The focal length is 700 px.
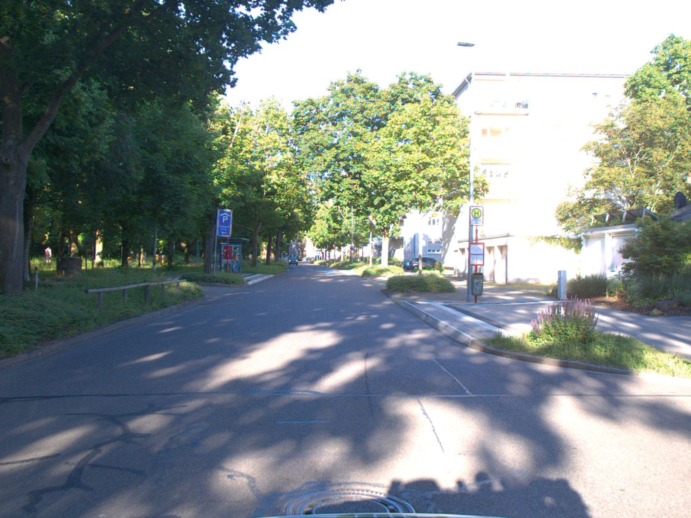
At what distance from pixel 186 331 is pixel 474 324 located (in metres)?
5.90

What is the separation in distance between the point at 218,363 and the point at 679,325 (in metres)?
9.83

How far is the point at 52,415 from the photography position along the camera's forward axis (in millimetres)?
6813

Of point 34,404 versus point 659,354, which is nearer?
point 34,404

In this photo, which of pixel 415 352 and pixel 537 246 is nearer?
pixel 415 352

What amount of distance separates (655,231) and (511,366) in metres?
13.4

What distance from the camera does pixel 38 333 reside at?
11.8m

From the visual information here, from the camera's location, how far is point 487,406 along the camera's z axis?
7.31m

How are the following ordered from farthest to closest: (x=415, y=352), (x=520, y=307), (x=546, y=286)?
(x=546, y=286)
(x=520, y=307)
(x=415, y=352)

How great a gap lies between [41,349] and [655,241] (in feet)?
57.3

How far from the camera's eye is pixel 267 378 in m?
8.67

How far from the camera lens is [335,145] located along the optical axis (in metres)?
52.5

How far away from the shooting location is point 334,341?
12362 mm

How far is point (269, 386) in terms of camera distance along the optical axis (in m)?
8.21

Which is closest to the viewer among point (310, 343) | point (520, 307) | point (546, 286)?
point (310, 343)

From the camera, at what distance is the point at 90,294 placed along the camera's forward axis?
56.5 feet

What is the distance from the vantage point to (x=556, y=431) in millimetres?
6205

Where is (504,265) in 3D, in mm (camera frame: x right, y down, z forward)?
(8521, 334, 37226)

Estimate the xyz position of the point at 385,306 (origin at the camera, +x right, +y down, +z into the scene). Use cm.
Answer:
(122, 142, 2161)

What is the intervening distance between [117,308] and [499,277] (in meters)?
25.3

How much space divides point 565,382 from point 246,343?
5598 mm

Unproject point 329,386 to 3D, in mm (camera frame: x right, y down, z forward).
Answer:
(-192, 1443, 8310)

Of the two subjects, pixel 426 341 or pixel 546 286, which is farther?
pixel 546 286
